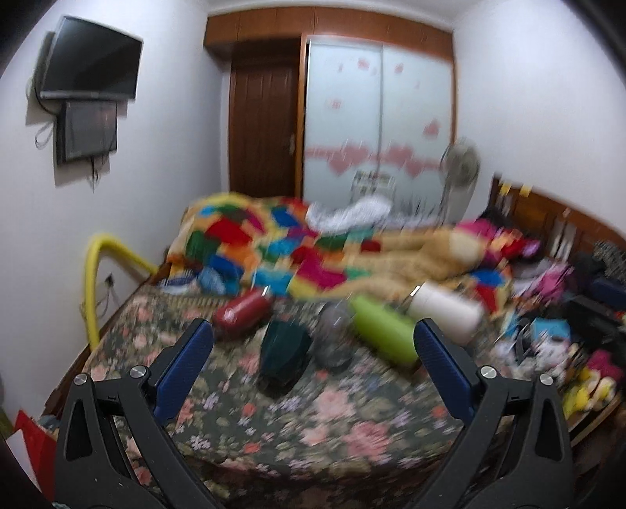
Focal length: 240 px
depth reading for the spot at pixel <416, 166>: 2.06 meters.
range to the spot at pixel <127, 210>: 1.14 meters.
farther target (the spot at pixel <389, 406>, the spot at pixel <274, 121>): The spot at pixel <274, 121>.
